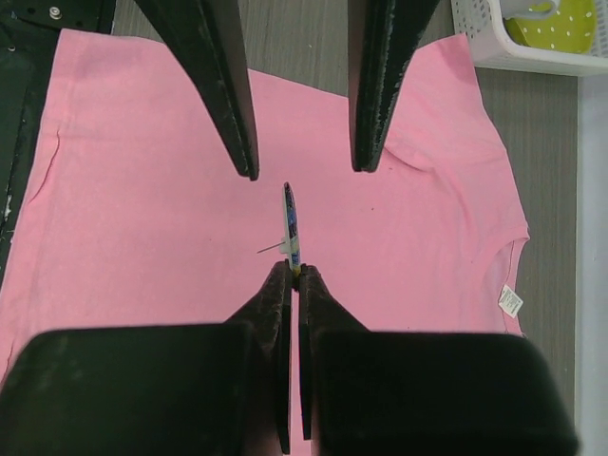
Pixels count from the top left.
Now determine: the surface at [561, 41] or the surface at [108, 26], which is farther from the camera?
The surface at [561, 41].

camera distance: the surface at [468, 373] less than the surface at [87, 119]?
Yes.

Could you check if the surface at [34, 306] is closer to the camera than 50 centimetres?
Yes.

What distance is the surface at [20, 77] from the camera at? Use centimeters.
34.7 centimetres.

distance from camera to the surface at [154, 293]? Use centimeters.
37.5 centimetres.

Please give distance of the surface at [561, 41] from the surface at [468, 373]. Use centimeters.
75.1 centimetres.

How far is the surface at [108, 26] to the surface at [154, 293]? Use centimeters.
27.9 centimetres.

